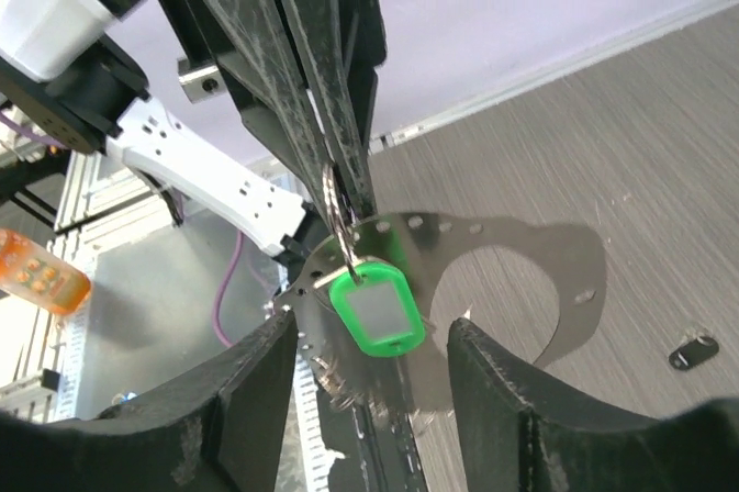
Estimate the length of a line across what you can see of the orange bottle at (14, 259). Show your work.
Physical span ≈ 7.8 cm
Edges: (0, 288), (26, 239)
Span in the image = √((26 - 0)² + (288 - 239)²) = 55 px
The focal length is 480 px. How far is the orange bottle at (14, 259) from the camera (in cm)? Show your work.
Distance from the camera = focal length · physical span / span in the image = 480 · 7.8 / 55 = 68.1 cm
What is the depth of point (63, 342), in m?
0.746
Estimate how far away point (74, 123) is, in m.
0.413
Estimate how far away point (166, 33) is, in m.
0.631
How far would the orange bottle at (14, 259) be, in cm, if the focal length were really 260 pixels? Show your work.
Distance from the camera = focal length · physical span / span in the image = 260 · 7.8 / 55 = 36.9 cm
